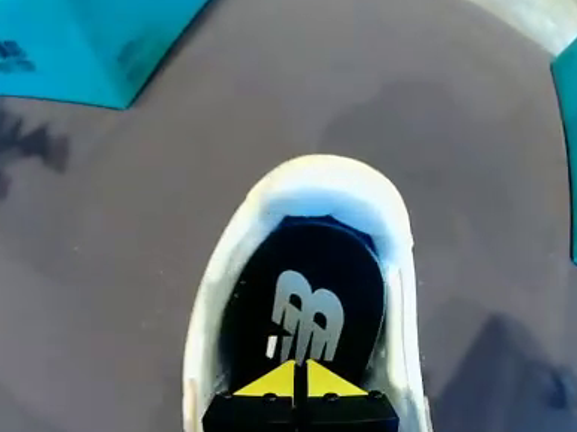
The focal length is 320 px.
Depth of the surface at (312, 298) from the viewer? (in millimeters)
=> About 112 millimeters.
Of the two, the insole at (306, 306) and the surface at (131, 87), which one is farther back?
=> That would be the surface at (131, 87).
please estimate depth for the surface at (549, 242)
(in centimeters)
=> About 21.0 centimeters.
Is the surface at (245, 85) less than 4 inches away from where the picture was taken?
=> no
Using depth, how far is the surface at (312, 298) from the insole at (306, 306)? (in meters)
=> Roughly 0.004 meters.
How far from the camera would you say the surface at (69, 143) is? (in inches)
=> 8.2 inches or so.
